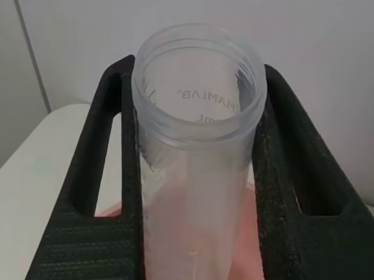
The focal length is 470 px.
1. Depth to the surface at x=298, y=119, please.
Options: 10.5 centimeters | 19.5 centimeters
10.5 centimeters
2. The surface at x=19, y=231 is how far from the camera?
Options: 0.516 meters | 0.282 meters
0.282 meters
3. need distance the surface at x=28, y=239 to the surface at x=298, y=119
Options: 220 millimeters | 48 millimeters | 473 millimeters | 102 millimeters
220 millimeters
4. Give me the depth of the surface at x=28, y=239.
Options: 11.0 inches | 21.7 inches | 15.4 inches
11.0 inches
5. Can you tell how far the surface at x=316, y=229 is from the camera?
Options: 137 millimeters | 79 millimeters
79 millimeters
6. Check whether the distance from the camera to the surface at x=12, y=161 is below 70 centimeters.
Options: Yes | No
Yes
